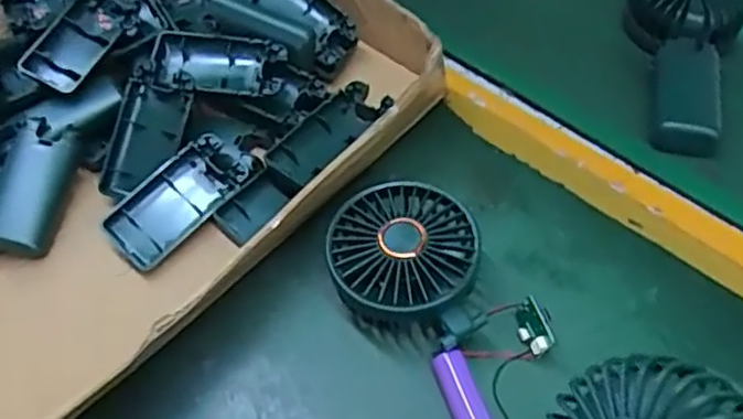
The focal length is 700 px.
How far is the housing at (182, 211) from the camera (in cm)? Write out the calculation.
Endpoints: (119, 254), (237, 146)
Physical size ≈ 10.5 cm
Size in pixels = √((237 − 119)² + (254 − 146)²) = 160 px
Distance from the camera = focal length × physical size / size in pixels = 700 × 10.5 / 160 = 45.9 cm
